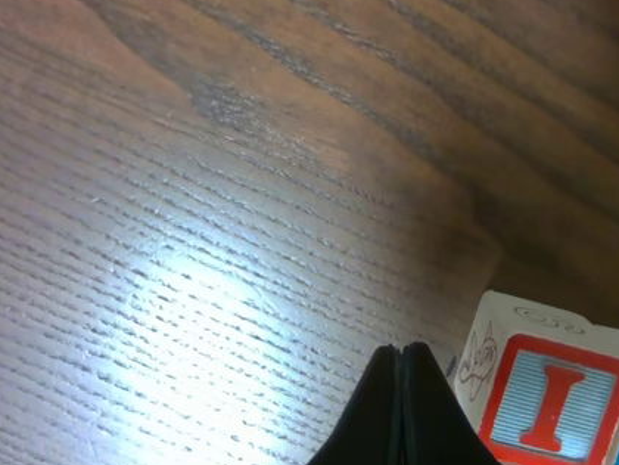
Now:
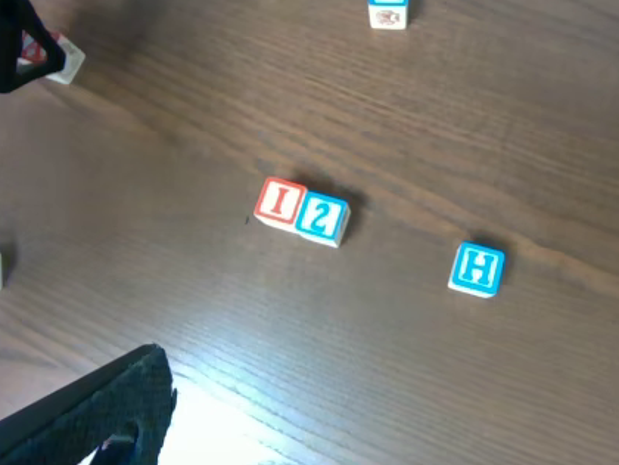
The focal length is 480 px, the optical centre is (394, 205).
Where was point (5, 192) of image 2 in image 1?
out of view
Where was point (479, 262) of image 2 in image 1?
out of view
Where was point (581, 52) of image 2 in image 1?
out of view
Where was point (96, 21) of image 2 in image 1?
out of view
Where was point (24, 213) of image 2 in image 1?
out of view
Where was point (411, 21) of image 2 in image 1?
out of view
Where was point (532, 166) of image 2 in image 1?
out of view
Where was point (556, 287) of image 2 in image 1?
out of view
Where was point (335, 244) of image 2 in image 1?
out of view
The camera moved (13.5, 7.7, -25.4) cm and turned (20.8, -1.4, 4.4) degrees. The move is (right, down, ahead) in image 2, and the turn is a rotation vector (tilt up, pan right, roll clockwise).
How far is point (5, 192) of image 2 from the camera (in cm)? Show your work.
Same point in image 1: out of view, so can't triangulate
Depth ≈ 37.3 cm
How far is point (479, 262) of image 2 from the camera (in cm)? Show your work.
Same point in image 1: out of view, so can't triangulate
Depth ≈ 32.1 cm
